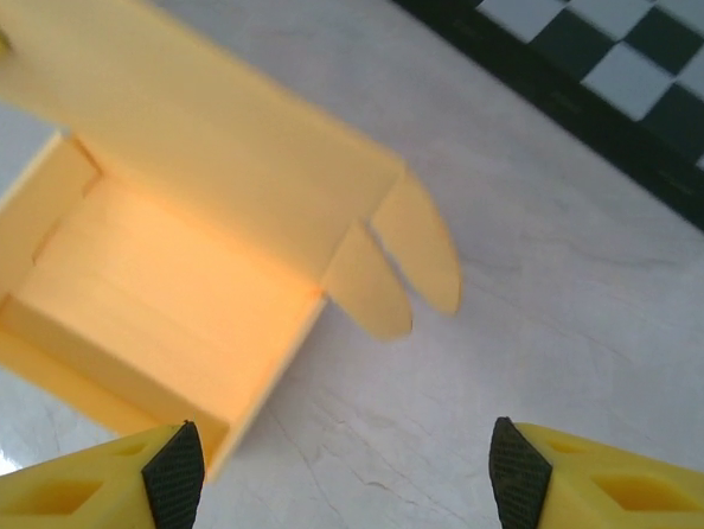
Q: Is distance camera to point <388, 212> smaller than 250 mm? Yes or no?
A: yes
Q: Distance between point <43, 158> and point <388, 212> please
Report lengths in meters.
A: approx. 0.186 m
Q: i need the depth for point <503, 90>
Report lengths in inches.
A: approx. 12.7 in
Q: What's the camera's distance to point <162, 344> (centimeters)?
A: approx. 25.3 cm
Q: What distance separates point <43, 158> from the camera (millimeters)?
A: approx. 220 mm
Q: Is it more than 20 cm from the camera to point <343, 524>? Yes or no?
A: yes
